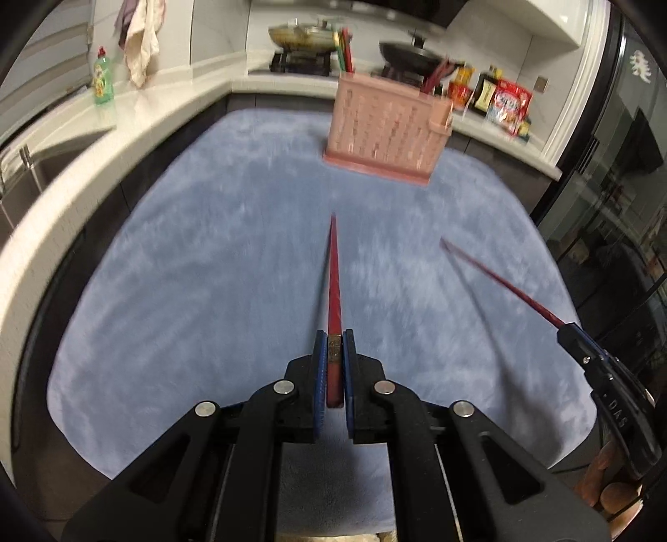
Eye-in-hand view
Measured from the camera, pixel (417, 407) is 7.0 centimeters away.
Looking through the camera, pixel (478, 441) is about 5.2 centimeters away.
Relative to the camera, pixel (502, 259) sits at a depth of 31.9 centimeters.
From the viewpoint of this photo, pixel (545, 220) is 106.0 centimeters away.
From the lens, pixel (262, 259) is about 23.8 centimeters away.
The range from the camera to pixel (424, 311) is 23.7 centimeters.
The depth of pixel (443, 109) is 33.6 centimeters.
